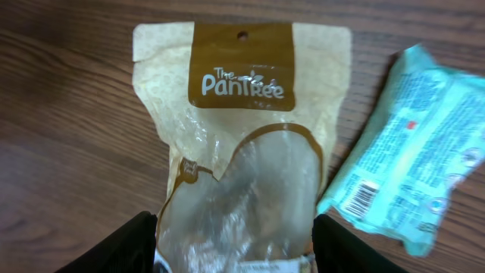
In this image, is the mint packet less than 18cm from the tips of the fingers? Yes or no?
Yes

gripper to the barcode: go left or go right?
Right

